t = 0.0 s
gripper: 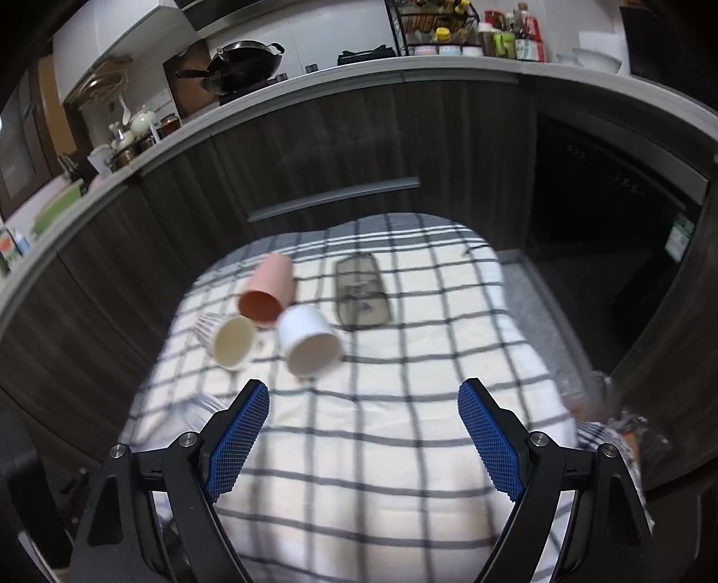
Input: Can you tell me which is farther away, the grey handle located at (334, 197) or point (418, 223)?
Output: grey handle located at (334, 197)
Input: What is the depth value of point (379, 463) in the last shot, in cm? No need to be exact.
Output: 23
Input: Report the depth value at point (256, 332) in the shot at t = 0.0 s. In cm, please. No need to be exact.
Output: 35
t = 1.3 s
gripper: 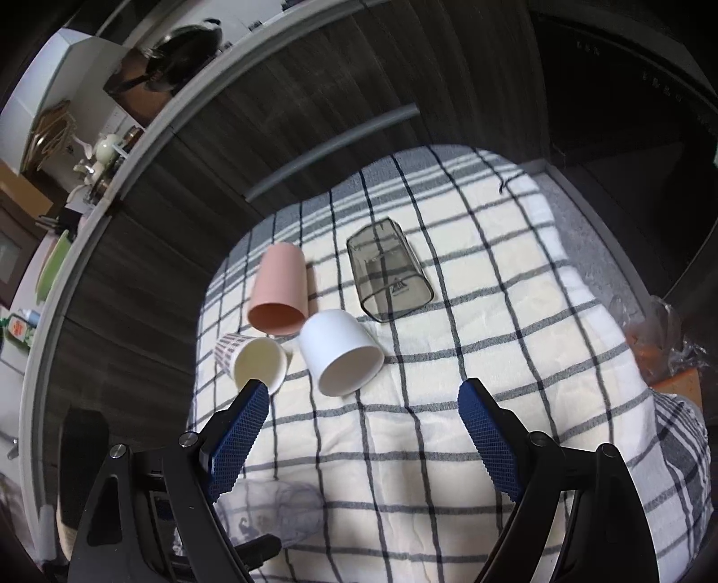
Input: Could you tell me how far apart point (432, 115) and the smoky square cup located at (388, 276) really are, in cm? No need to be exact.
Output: 63
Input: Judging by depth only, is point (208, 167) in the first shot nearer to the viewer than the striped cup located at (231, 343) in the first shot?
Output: no
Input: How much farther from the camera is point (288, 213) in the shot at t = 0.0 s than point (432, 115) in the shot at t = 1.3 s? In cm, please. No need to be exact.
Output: 25
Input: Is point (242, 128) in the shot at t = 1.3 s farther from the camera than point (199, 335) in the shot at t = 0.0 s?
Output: yes
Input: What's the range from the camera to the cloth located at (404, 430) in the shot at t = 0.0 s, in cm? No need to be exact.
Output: 25
